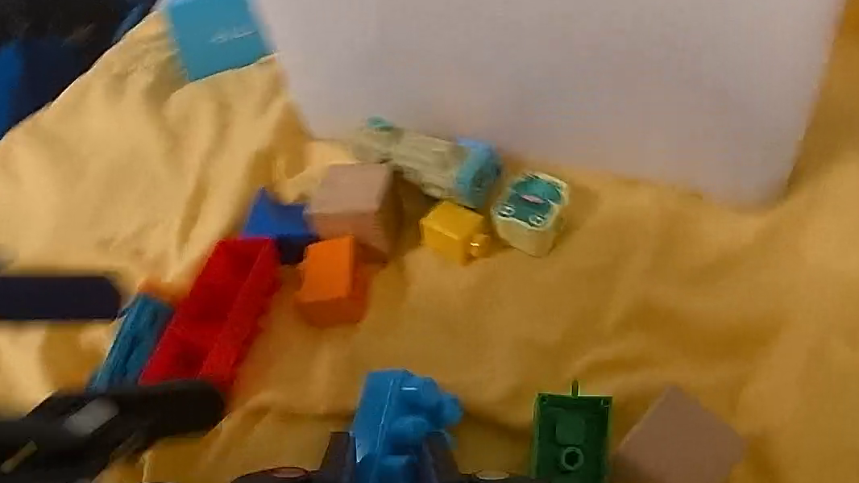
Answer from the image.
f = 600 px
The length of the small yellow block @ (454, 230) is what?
2.8 cm
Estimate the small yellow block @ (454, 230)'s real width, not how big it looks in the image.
2.0 cm
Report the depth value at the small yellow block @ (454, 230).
22.8 cm
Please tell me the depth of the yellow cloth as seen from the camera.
17.2 cm
